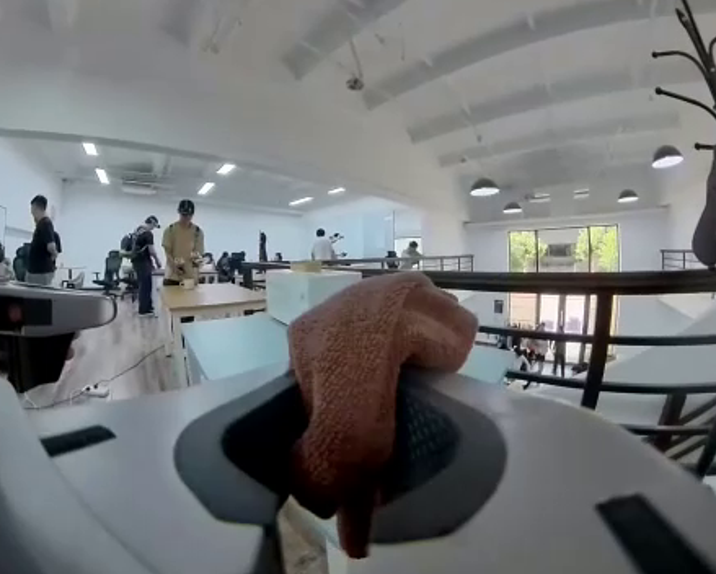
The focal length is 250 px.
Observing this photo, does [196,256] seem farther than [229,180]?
No

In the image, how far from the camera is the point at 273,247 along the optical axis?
5690 mm

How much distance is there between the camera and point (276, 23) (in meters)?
1.65

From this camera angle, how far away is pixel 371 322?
8.8 centimetres

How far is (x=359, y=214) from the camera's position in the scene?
579.2 centimetres

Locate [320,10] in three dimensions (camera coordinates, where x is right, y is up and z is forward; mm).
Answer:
(-359, 2809, 1548)

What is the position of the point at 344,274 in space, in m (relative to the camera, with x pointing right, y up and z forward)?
(-0.057, 0.053, 1.093)

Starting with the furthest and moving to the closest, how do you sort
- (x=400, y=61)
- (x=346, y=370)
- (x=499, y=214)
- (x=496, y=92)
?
(x=499, y=214), (x=496, y=92), (x=400, y=61), (x=346, y=370)

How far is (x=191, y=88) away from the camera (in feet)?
5.90

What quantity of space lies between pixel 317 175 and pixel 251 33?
2050mm

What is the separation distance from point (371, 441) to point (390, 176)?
4764mm

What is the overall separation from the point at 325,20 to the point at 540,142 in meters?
4.49

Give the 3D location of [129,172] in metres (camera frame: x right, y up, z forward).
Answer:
(-5.179, 2.360, 3.864)

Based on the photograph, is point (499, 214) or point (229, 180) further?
point (499, 214)

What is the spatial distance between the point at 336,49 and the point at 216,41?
138.6 centimetres

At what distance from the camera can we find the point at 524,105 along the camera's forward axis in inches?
113.04

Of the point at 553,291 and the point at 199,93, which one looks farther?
the point at 199,93

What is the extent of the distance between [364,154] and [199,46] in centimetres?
291.1

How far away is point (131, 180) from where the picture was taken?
13.184 feet

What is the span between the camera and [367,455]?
82 millimetres

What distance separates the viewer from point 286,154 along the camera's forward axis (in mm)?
2810

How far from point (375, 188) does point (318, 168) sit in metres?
1.27

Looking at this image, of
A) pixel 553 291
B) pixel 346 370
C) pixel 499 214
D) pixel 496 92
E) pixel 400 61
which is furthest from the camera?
pixel 499 214
